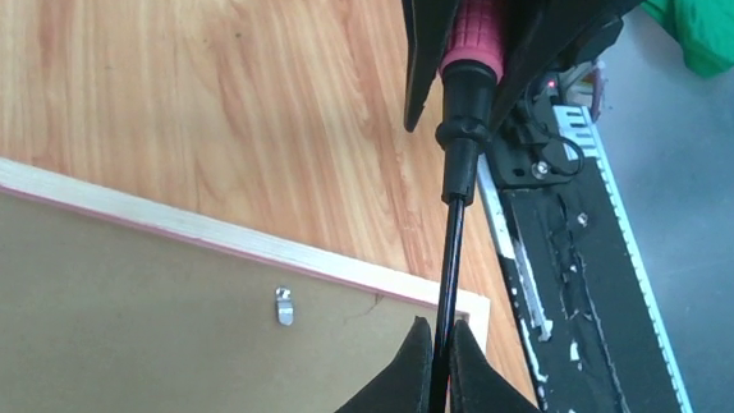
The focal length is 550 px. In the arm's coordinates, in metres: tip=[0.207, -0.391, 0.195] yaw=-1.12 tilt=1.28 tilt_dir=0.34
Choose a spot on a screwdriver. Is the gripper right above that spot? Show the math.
Screwdriver: at (469, 69)
Going straight down, the gripper lands at: (321, 404)
Error right in the image ≈ -0.001 m
Error up in the image ≈ 0.068 m
Image right, in the arm's axes = (cos(yaw), sin(yaw)) = (cos(-1.12), sin(-1.12)) = (0.436, -0.900)
Image up, in the arm's axes = (-sin(yaw), cos(yaw)) = (0.900, 0.436)
Move = error right * image right + error up * image up = -0.001 * (0.436, -0.900) + 0.068 * (0.900, 0.436) = (0.061, 0.031) m
Goal = tip + move = (0.207, -0.391) + (0.061, 0.031) = (0.268, -0.360) m
Length of the move = sqrt(0.061^2 + 0.031^2) = 0.068 m
Lined up (within 0.02 m)? 0.068 >= 0.02, so no
